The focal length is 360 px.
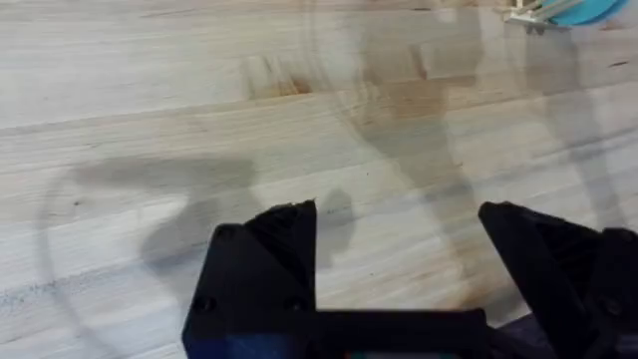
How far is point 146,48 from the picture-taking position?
0.36 meters

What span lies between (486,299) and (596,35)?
0.47 m

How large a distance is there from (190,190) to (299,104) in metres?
0.15

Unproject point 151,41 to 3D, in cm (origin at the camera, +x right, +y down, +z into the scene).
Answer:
(-16.3, -14.0, 35.8)

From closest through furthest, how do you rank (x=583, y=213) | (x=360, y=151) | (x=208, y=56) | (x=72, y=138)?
1. (x=72, y=138)
2. (x=208, y=56)
3. (x=360, y=151)
4. (x=583, y=213)

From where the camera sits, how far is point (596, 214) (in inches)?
23.51

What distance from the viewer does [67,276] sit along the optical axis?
1.085 ft

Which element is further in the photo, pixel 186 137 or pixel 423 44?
pixel 423 44

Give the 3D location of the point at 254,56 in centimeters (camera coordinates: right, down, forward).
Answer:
(-6.7, -13.8, 39.5)

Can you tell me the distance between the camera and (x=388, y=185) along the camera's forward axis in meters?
0.45

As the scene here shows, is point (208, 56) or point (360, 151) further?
point (360, 151)

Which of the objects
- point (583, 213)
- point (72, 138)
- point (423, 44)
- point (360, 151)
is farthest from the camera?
point (583, 213)

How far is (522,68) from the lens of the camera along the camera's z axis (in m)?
0.54

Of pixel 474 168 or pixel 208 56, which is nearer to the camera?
pixel 208 56

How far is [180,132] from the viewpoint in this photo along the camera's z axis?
0.37 meters

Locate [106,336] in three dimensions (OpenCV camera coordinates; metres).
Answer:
(-0.198, 0.144, 0.342)

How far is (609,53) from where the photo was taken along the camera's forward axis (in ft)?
2.01

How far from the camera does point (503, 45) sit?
527 millimetres

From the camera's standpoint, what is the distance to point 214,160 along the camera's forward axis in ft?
1.24

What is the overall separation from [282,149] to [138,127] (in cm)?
14.6

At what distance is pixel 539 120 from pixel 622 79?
0.22m

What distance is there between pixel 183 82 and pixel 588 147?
2.040 ft

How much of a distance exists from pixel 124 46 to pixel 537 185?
1.882 feet
